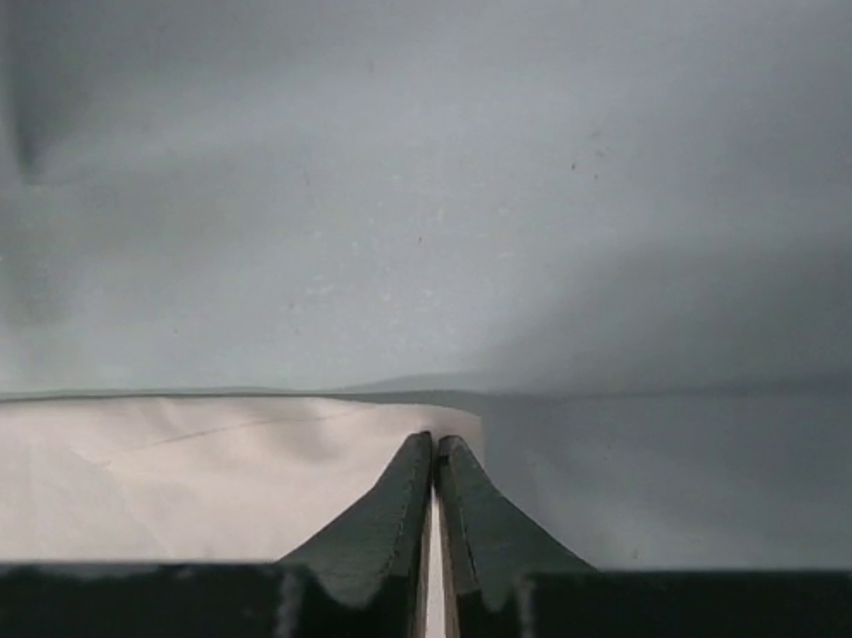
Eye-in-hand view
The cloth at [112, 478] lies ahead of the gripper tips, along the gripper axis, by 2 centimetres.
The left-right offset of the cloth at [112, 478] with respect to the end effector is 10 centimetres to the left.
